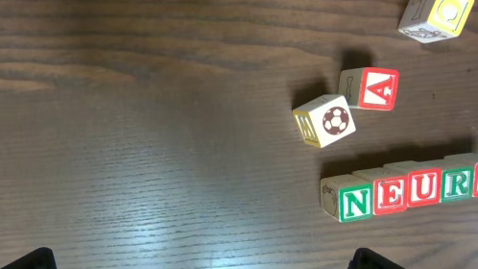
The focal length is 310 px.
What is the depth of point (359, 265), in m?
0.09
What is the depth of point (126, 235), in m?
0.26
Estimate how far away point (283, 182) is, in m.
0.27
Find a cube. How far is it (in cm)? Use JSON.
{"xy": [438, 11], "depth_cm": 22.7}
